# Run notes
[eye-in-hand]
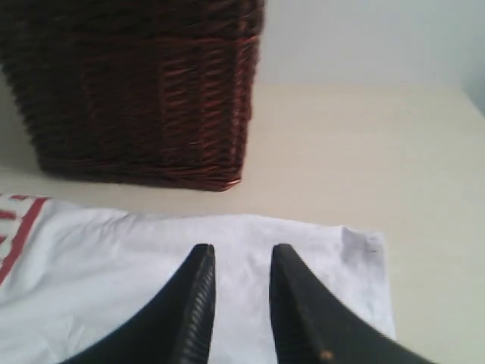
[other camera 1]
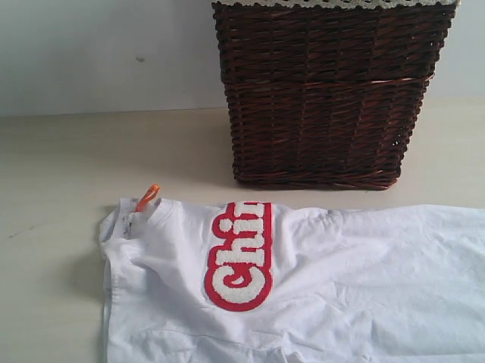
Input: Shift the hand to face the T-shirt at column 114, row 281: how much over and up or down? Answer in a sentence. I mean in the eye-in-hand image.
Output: Lining up the fingers on the T-shirt at column 114, row 281 means moving them 13.0 cm to the left and 18.0 cm down.
